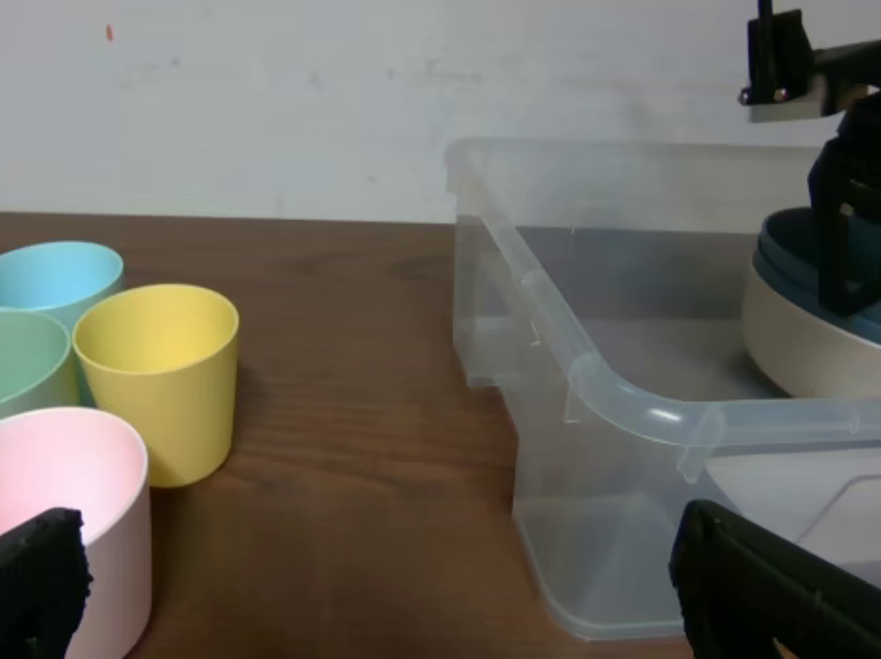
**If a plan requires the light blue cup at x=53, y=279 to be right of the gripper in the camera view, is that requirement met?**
No.

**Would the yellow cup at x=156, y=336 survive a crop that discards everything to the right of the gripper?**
Yes.

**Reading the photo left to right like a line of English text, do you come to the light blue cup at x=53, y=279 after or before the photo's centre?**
Before.

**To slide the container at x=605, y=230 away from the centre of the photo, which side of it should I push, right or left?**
Left.

